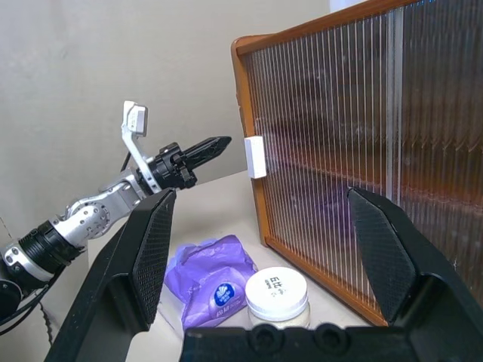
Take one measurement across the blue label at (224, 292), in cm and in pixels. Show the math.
True size ≈ 2.3 cm
Edges: (215, 302), (231, 286)
Size in the image = sqrt((231 - 215)^2 + (302 - 286)^2) = 23 px
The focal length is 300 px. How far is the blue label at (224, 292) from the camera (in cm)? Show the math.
Depth = focal length * true size / size in the image = 300 * 2.3 / 23 = 30.0 cm
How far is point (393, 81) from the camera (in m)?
0.201
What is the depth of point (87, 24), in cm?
81.5
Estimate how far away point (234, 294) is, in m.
0.314
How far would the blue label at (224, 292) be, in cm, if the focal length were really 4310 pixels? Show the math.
Depth = focal length * true size / size in the image = 4310 * 2.3 / 23 = 431.0 cm
